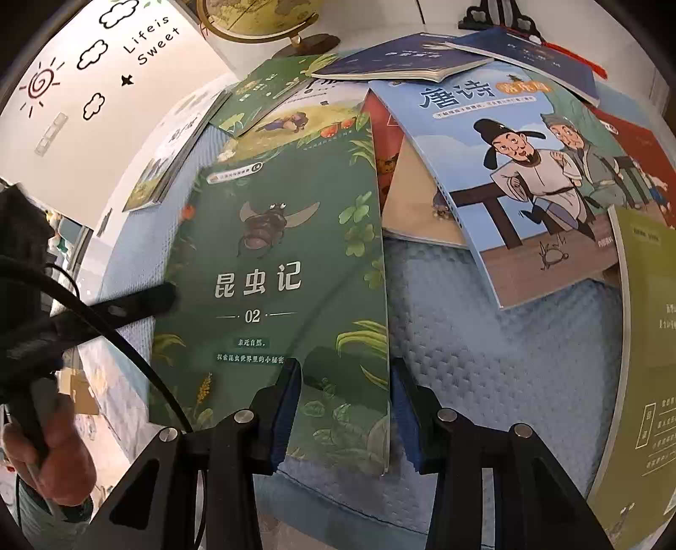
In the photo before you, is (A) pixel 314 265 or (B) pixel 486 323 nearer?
(B) pixel 486 323

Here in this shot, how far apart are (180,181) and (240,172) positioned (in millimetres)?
132

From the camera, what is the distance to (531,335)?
0.335ft

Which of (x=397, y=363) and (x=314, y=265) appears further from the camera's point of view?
(x=314, y=265)

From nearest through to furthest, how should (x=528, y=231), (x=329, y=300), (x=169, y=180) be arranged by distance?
(x=528, y=231)
(x=329, y=300)
(x=169, y=180)

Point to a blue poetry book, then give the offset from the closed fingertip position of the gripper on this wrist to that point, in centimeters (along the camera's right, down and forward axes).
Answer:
(527, 181), offset (9.8, -9.9, -2.7)

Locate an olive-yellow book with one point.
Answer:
(642, 338)

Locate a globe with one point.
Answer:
(257,21)

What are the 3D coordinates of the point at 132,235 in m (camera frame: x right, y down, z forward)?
(-0.305, -0.093, 0.282)

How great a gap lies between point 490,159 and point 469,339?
0.329ft

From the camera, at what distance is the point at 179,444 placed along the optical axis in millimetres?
61

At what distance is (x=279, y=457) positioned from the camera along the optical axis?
0.072 metres

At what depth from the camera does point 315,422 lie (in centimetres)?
12.3

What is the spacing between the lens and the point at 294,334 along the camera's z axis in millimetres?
139

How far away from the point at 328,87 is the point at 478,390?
28.5 cm

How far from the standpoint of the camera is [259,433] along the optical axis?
0.073 metres

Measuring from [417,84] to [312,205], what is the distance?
138 mm

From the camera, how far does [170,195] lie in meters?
0.258

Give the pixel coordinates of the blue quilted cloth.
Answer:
(485, 338)

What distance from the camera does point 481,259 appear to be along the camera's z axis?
4.18 inches

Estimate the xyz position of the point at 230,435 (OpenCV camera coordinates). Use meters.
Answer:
(-0.034, 0.042, 0.067)
